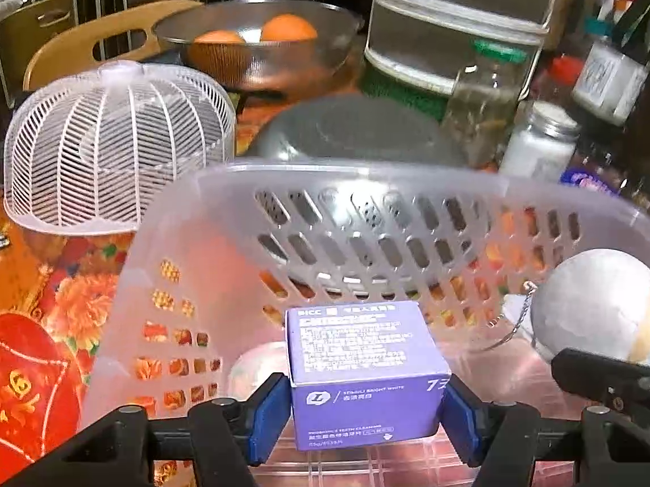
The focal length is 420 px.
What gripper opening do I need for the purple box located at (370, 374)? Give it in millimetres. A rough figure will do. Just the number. 50
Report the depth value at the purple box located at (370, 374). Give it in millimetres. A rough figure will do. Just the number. 129
